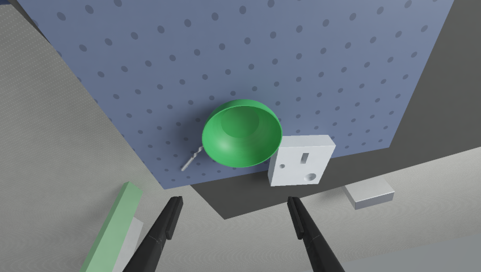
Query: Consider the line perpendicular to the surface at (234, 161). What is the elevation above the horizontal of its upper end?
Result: 6 degrees.
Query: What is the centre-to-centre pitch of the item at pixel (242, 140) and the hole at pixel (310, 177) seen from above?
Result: 6.6 inches.
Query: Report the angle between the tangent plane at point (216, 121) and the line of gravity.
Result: 53 degrees.
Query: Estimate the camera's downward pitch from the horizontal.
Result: 51 degrees.
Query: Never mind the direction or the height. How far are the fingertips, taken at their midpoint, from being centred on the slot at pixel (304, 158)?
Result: 6.3 inches.
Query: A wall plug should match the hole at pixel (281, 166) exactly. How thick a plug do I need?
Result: 0.4 inches.
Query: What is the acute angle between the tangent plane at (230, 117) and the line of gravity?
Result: 90 degrees.
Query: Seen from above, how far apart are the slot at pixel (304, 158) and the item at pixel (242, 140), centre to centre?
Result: 4.7 inches.
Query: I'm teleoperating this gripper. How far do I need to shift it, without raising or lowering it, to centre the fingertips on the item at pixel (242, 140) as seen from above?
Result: 1.9 inches.
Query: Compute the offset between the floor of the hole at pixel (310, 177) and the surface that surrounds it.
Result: 0.3 inches.
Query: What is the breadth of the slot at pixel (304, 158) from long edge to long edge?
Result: 0.4 inches.
